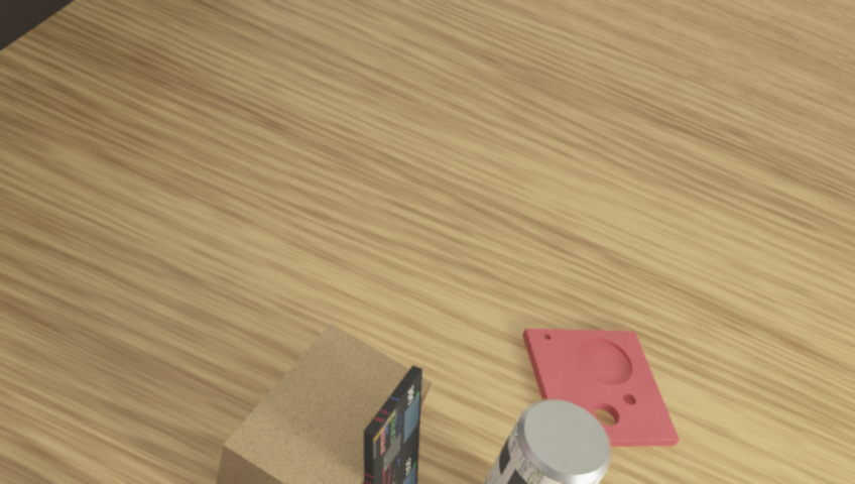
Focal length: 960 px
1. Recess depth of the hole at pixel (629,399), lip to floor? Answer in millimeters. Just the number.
6
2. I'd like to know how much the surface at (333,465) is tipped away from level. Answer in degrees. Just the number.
0
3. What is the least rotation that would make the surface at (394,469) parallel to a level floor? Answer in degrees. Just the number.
76
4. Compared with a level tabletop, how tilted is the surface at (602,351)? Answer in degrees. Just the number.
0
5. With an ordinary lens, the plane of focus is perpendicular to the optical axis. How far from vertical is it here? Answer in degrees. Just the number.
42
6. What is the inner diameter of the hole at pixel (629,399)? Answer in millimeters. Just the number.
12
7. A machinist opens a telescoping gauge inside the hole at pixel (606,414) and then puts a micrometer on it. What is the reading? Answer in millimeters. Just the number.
23
